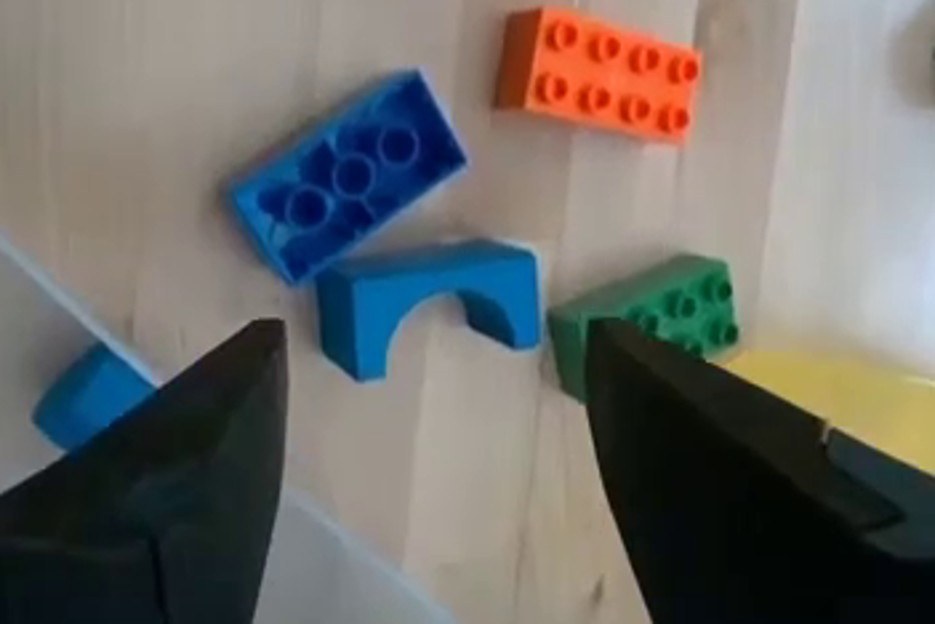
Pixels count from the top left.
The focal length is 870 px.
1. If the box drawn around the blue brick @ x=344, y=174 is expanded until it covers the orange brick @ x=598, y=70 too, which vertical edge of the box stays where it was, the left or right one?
left
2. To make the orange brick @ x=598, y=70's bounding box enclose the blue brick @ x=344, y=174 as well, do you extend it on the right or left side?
left
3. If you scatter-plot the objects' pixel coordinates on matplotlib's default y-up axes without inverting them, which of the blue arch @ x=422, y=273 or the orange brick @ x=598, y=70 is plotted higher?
the blue arch
